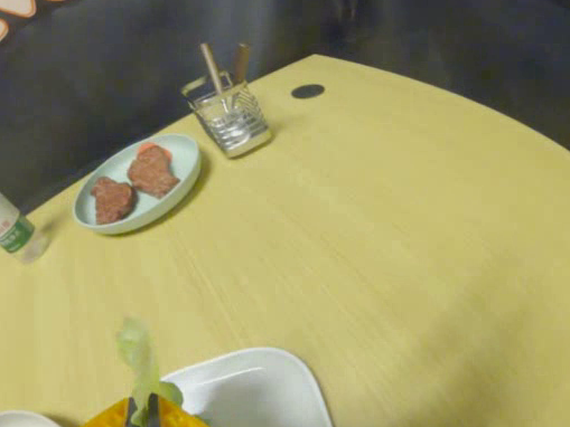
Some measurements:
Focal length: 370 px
[request] The yellow table at 432,271 — depth?
[reply] Approximately 28.8 centimetres
[request] For the log: distance between the point at 127,389 and the yellow table at 432,271?
[reply] Approximately 28.2 centimetres
[request] Can you tell how far the white rectangular tray at 276,411 is from the camera?
[reply] Approximately 21.8 centimetres
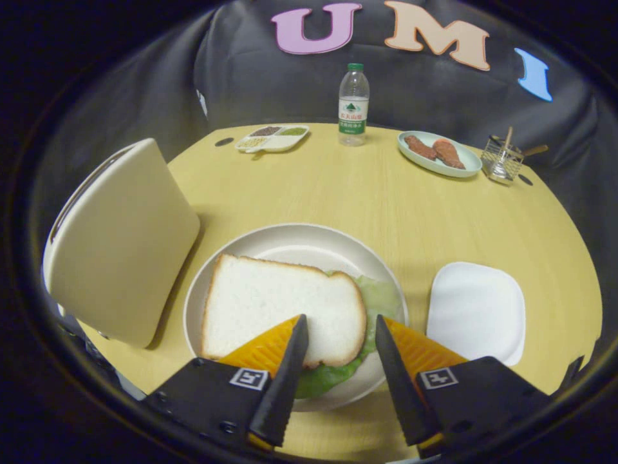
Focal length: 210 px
[request] The greens at 375,299 — depth?
[reply] Approximately 16.2 centimetres
[request] For the log: distance between the greens at 375,299 and the point at 336,237?
[reply] Approximately 8.7 centimetres
[request] Can you tell how far the point at 391,206 is from the camera?
[reply] Approximately 28.9 centimetres
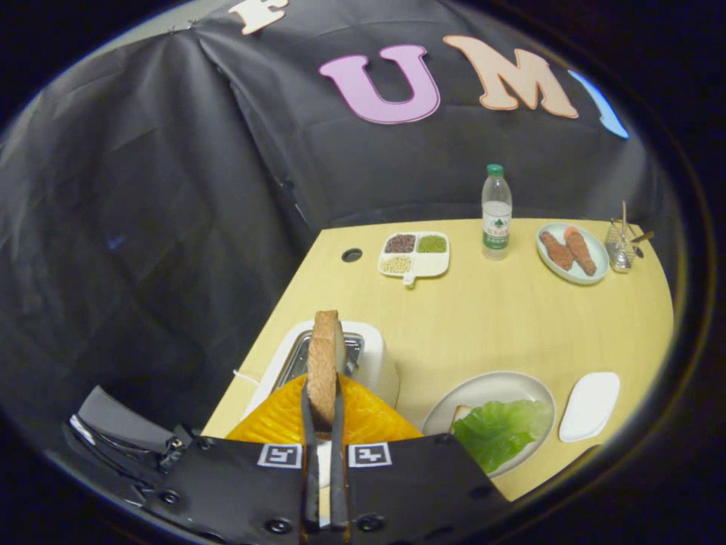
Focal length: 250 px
[request] The green lettuce leaf at 501,431 — depth?
[reply] Approximately 21.9 centimetres
[request] For the log: distance between the green lettuce leaf at 501,431 and the round white plate at 494,387?
[reply] Approximately 8.3 centimetres
[request] Can you tell how far the round white plate at 494,387 is from the camera?
[reply] Approximately 28.9 centimetres
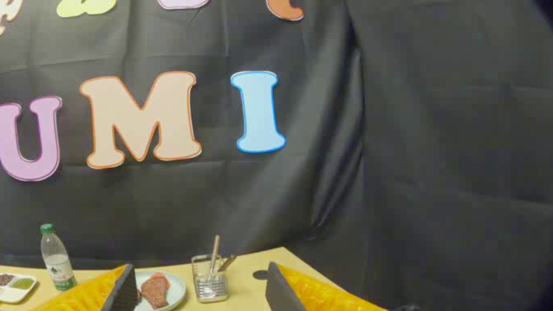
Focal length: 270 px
[request] The point at 173,191 — depth?
[reply] Approximately 81.1 centimetres
[request] For the log: distance between the bottle at 58,259 and the utensil holder at 210,287?
[reply] Approximately 37.0 centimetres
[request] Can you tell how far the bottle at 58,259 is from the camera?
[reply] Approximately 40.7 centimetres
